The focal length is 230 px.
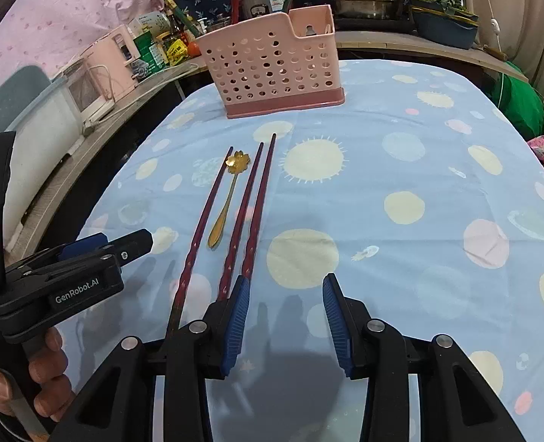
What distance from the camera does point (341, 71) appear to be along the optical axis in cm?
37.5

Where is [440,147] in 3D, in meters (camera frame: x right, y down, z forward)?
(0.178, -0.079, 0.195)

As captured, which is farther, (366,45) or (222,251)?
(366,45)

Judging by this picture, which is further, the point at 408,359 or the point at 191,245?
the point at 191,245

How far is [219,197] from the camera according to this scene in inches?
9.30

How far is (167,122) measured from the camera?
0.436 m

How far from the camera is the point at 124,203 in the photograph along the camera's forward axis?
0.958ft

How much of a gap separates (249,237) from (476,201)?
206mm

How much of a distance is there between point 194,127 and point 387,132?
0.301 meters

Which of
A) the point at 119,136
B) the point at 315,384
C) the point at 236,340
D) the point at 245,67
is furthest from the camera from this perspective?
the point at 119,136

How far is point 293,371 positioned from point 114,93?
0.843 m

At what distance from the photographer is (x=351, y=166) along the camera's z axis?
0.212m

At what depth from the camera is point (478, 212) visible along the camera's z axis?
14.3cm

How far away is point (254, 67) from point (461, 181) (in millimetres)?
285

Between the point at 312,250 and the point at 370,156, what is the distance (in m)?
0.116

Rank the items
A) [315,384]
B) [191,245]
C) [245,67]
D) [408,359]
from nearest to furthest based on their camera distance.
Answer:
[408,359]
[315,384]
[191,245]
[245,67]

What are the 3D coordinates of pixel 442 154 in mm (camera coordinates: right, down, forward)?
(174, -69, 188)

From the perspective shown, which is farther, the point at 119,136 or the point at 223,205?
the point at 119,136

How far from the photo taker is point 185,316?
0.545 feet

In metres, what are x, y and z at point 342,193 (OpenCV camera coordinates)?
(0.061, -0.024, 0.195)

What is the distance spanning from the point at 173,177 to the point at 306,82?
0.218m

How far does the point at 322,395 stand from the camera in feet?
0.363

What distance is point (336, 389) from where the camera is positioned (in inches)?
4.35
